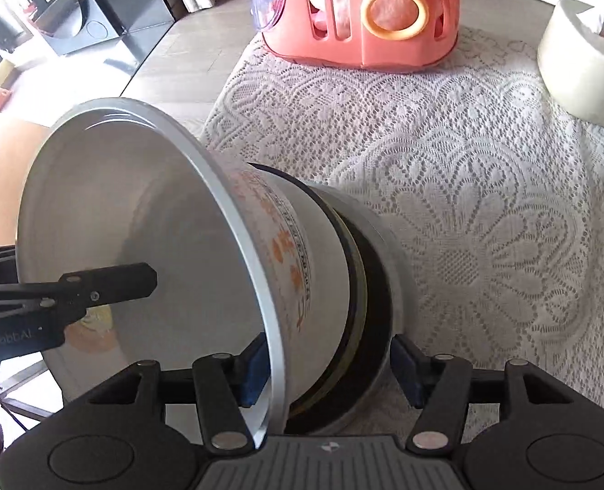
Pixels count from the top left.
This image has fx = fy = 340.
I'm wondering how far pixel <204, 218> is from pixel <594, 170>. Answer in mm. 352 mm
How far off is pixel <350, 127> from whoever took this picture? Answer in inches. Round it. 12 in
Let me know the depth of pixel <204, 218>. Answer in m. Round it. 0.15 m
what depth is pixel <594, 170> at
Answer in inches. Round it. 9 in
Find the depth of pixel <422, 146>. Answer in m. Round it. 0.29 m
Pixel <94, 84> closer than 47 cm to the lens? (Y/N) N
